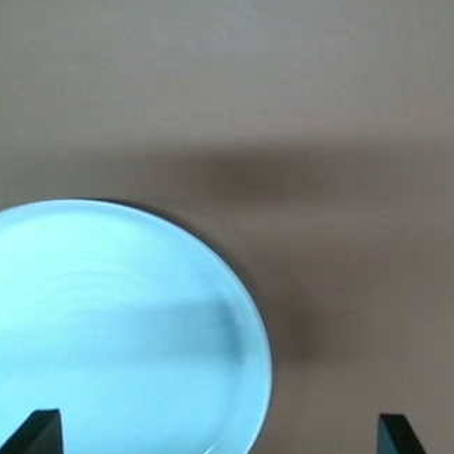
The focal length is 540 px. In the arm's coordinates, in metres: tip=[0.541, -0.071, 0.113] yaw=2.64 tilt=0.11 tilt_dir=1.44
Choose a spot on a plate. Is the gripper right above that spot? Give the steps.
Plate: pixel (88, 308)
Spot straight below the gripper: (227, 301)
Offset right in the image ≈ -0.071 m
Offset up in the image ≈ -0.004 m
Image right, in the arm's axes = (cos(yaw), sin(yaw)) = (cos(2.64), sin(2.64)) = (-0.877, 0.481)
Image up, in the arm's axes = (-sin(yaw), cos(yaw)) = (-0.481, -0.877)
Move = offset right × image right + offset up × image up = -0.071 × (-0.877, 0.481) + (-0.004) × (-0.481, -0.877) = (0.064, -0.031) m
Goal = tip + move = (0.541, -0.071) + (0.064, -0.031) = (0.605, -0.102) m
Length of the move = √(0.064² + (-0.031)²) = 0.071 m
Lined up (within 0.02 m)? 0.071 ≥ 0.02, so no
